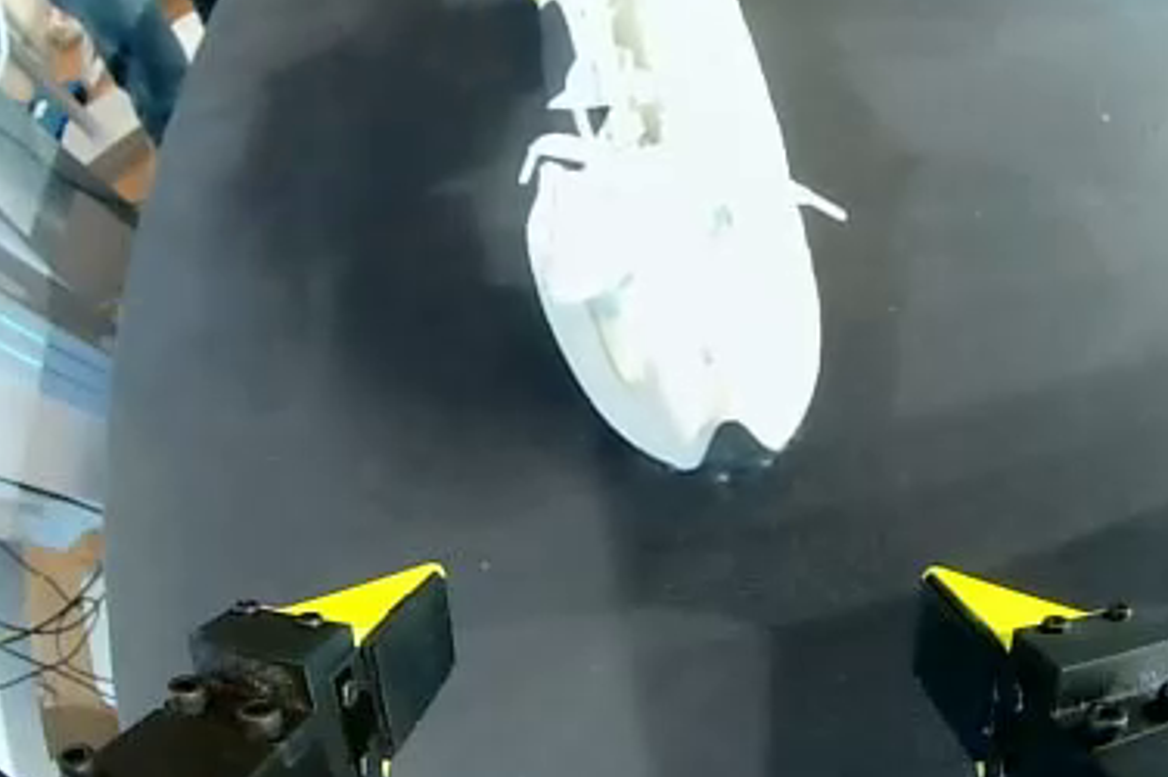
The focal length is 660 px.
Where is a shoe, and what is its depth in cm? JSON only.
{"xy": [672, 262], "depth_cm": 21.3}
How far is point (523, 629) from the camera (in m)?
0.23
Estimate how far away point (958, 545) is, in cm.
23.9
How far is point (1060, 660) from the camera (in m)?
0.06
